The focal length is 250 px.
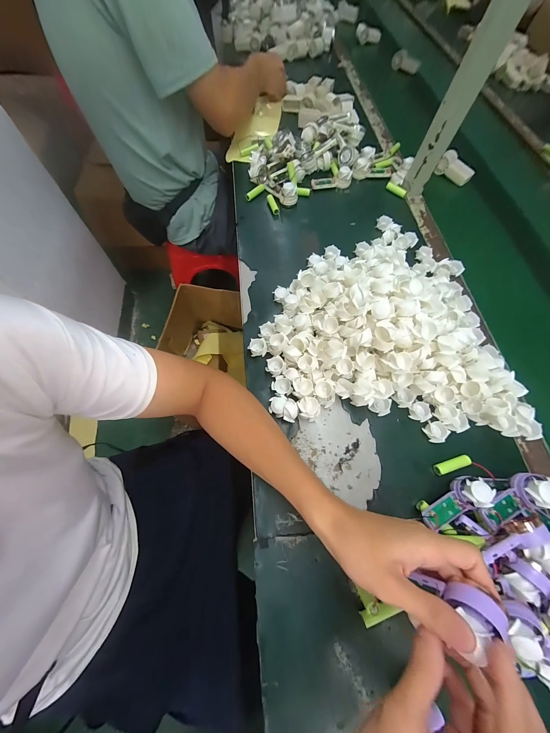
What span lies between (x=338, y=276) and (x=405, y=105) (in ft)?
3.192

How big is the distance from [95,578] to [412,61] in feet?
4.888

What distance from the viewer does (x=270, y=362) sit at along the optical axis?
1.317ft

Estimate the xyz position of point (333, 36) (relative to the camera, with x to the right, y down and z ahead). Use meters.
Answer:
(0.189, -1.062, 0.803)

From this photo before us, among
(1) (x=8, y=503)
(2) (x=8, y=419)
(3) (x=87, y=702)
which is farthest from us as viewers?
(3) (x=87, y=702)

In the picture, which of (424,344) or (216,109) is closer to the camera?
(424,344)

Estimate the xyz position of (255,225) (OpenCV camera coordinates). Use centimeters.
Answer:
(-4.1, -30.5, 53.9)

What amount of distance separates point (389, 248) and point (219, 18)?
99.1 centimetres

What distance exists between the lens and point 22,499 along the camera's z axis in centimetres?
21.0

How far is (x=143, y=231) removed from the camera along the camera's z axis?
80.9cm

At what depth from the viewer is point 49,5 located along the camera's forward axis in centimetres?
48.8

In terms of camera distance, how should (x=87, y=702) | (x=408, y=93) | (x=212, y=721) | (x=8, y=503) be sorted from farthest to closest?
(x=408, y=93) > (x=212, y=721) > (x=87, y=702) > (x=8, y=503)

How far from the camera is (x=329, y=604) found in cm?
29.9

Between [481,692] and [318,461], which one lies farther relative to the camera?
[318,461]

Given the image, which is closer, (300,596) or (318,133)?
(300,596)

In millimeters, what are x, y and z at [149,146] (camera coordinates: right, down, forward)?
(-292, -509, 578)

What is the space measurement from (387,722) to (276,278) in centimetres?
51.5

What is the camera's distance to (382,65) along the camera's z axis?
92.1 centimetres

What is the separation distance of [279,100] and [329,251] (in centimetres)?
59.0

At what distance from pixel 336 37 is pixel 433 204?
698 mm

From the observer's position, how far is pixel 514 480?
313 mm

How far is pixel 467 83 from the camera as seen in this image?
0.403 meters

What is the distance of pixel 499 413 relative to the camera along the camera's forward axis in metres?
0.344
